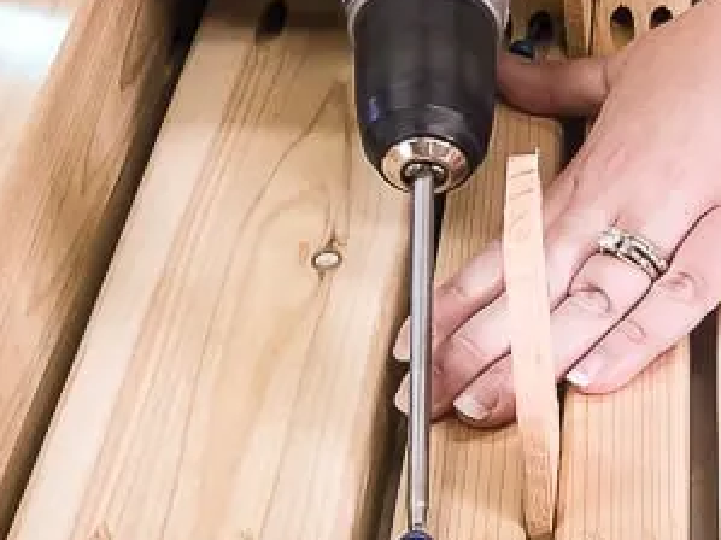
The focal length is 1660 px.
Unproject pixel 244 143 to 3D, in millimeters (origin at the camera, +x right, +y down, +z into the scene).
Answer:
(-56, -61, 816)

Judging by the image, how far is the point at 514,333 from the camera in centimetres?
58

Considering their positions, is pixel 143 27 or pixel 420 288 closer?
pixel 420 288

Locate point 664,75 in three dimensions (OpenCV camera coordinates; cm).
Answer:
(13, -9, 72)

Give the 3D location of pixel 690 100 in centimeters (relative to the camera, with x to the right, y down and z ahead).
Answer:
(14, -7, 71)

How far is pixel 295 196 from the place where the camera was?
2.59 feet

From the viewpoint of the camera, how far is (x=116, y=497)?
65 centimetres

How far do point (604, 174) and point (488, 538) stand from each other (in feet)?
0.59

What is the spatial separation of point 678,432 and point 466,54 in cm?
19

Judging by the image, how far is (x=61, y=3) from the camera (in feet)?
2.61

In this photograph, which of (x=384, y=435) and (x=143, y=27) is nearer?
(x=384, y=435)

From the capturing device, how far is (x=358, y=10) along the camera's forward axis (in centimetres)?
76

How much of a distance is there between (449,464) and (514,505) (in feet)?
0.13

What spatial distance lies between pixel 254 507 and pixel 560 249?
0.57ft

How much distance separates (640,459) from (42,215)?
10.8 inches

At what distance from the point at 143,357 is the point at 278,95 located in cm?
20

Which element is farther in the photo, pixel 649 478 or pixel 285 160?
pixel 285 160

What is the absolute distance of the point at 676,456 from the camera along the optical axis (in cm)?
64

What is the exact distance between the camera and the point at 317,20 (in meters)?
0.90

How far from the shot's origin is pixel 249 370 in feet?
2.29

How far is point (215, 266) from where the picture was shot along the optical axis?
75 cm
